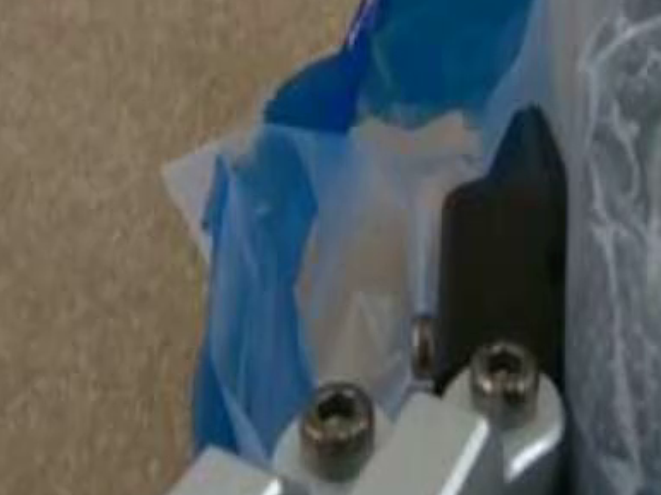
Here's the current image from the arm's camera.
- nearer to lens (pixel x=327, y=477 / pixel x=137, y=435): pixel x=327, y=477
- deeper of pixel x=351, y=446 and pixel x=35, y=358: pixel x=35, y=358
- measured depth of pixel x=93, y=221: 41.2 cm
